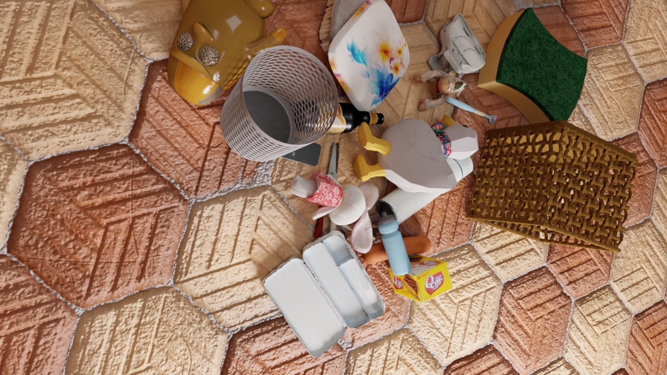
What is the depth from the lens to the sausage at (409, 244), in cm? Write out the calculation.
Edges: (363, 255), (430, 241)
Physical size parallel to the image plane ≈ 14.6 cm
Size in pixels = √((430 − 363)² + (255 − 241)²) = 68 px
Focal length ≈ 480 px
Depth = focal length × physical size ÷ size in pixels = 480 × 14.6 ÷ 68 = 103.1 cm
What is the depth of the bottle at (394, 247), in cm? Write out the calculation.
Edges: (384, 212), (403, 275)
Physical size parallel to the image plane ≈ 13.2 cm
Size in pixels = √((403 − 384)² + (275 − 212)²) = 66 px
Depth = focal length × physical size ÷ size in pixels = 480 × 13.2 ÷ 66 = 96.0 cm
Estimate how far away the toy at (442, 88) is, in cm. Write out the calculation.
Edges: (415, 79), (462, 79)
Physical size parallel to the image plane ≈ 10.0 cm
Size in pixels = 462 − 415 = 47 px
Depth = focal length × physical size ÷ size in pixels = 480 × 10.0 ÷ 47 = 102.1 cm
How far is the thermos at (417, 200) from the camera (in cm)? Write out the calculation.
Edges: (389, 213), (469, 157)
Physical size parallel to the image plane ≈ 20.8 cm
Size in pixels = √((469 − 389)² + (213 − 157)²) = 98 px
Depth = focal length × physical size ÷ size in pixels = 480 × 20.8 ÷ 98 = 101.9 cm
